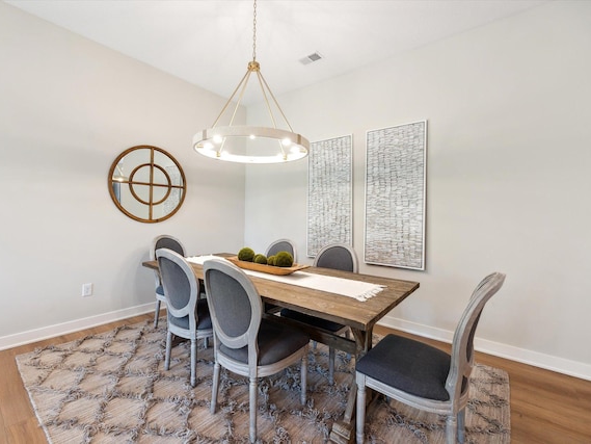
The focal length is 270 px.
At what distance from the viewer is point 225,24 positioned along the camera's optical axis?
252cm

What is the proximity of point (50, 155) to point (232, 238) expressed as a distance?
7.77 feet

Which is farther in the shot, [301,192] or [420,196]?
[301,192]

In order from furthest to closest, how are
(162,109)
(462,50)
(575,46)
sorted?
(162,109), (462,50), (575,46)

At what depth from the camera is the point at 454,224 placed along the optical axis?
105 inches

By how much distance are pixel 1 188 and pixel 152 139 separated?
1.45m

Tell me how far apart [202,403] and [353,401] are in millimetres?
948

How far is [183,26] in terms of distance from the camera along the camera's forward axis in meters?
2.56

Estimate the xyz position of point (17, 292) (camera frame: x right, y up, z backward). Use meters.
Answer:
(-2.51, -0.64, -2.38)

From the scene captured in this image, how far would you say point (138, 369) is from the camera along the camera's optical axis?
6.71ft

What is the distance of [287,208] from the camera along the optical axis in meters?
3.90

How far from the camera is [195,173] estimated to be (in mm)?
3727

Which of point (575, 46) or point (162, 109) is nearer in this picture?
point (575, 46)

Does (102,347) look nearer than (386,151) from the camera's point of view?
Yes

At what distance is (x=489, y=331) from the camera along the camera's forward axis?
2.53 meters

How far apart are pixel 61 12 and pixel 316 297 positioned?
3.30m

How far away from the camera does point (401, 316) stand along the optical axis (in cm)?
300

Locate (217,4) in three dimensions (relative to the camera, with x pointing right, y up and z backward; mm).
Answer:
(-656, 1819, -2272)

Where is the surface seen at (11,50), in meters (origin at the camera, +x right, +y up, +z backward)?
(-2.49, 1.50, -2.32)

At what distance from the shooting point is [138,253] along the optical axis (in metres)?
3.19

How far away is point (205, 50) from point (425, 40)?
227 centimetres

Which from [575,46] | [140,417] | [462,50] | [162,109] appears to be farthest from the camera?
[162,109]

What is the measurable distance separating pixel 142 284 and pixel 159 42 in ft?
8.81
